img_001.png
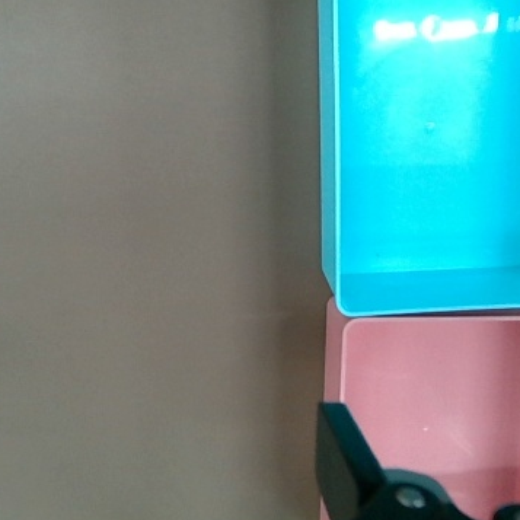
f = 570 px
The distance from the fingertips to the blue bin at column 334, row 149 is 36.2 centimetres.
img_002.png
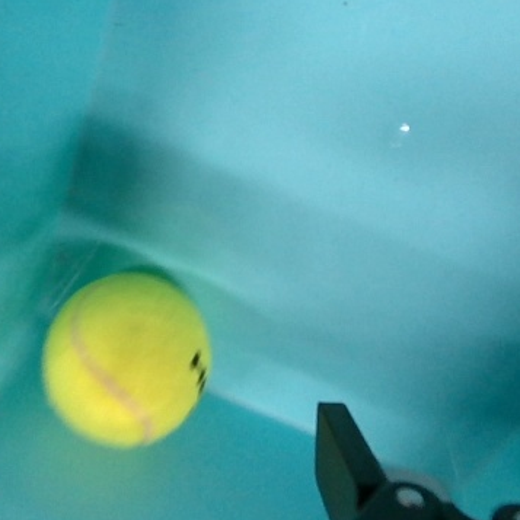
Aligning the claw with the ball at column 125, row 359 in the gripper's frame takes 1.3 centimetres left and 0.1 centimetres up.
